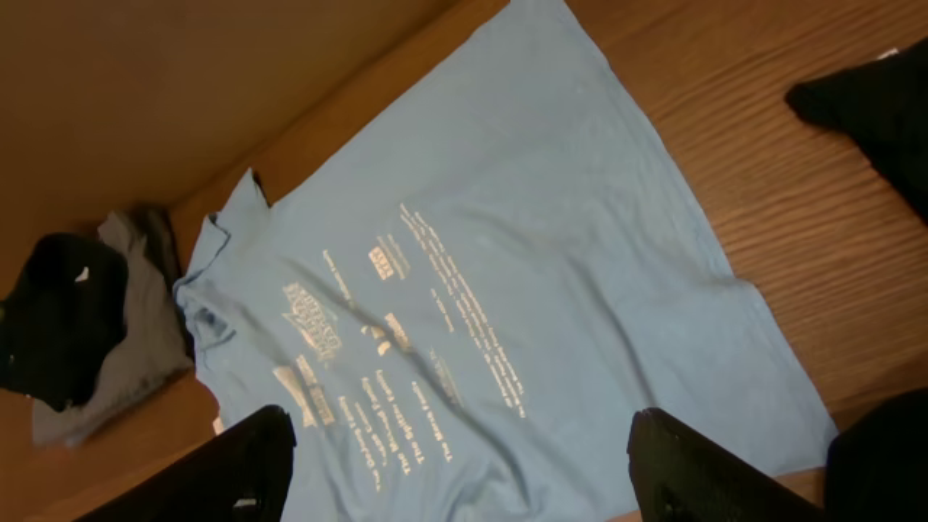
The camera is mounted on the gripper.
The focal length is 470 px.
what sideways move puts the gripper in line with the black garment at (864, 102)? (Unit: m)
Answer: 0.299 metres to the right or so.
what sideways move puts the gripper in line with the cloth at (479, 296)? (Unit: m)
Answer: 0.017 metres to the right or so.
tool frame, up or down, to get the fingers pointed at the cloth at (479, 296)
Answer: You'd move down.
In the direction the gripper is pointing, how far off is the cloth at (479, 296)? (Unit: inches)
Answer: 14.0 inches along the approach axis.
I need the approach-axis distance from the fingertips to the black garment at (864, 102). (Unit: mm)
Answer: The black garment at (864, 102): 294 millimetres.
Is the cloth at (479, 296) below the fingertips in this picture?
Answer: No.
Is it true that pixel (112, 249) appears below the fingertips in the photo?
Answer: No.
